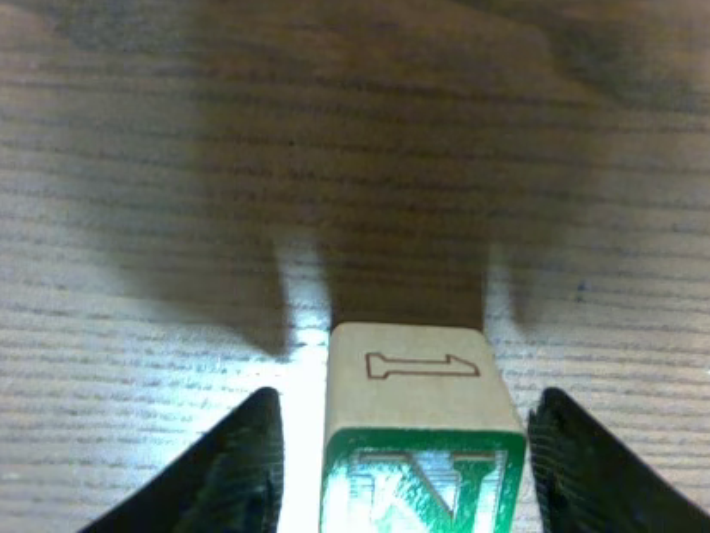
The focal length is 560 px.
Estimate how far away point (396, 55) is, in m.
0.091
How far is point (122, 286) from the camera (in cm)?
9.9
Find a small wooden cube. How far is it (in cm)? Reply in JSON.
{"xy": [423, 461], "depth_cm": 7.8}
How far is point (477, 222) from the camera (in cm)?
10.2
